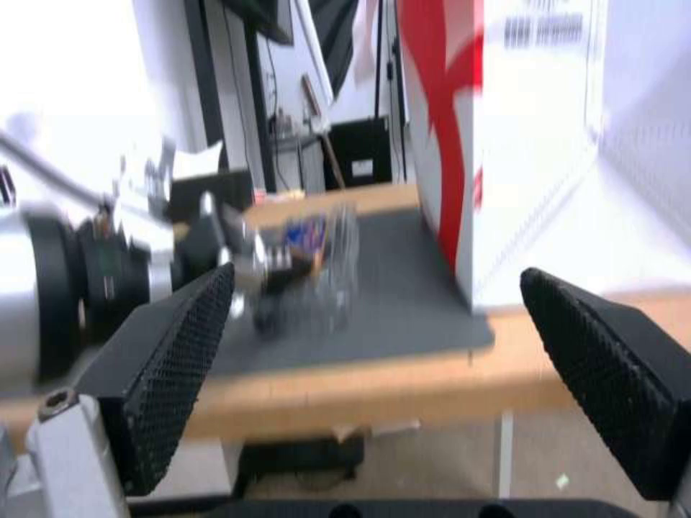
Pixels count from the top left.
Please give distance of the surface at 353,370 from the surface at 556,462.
roughly 45.0 inches

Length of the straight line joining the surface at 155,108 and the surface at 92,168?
That's roughly 8.0 inches.

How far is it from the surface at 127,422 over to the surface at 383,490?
They're about 46.3 inches apart.

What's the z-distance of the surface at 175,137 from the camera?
Approximately 35.4 inches.

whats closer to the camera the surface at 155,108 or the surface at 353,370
The nearer one is the surface at 353,370.

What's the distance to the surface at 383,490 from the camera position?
Somewhere near 43.5 inches.

